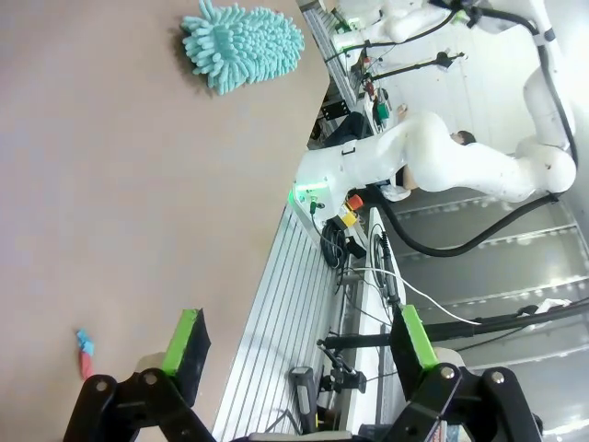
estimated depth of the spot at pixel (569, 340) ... 1865 millimeters
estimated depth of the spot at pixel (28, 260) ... 163 millimeters
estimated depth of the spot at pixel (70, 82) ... 200 millimeters
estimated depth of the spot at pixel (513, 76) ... 2375 millimeters
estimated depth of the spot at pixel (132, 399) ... 85 millimeters
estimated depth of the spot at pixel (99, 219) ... 219 millimeters
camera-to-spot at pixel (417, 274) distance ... 3003 millimeters
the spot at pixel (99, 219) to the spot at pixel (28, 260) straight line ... 66 millimeters
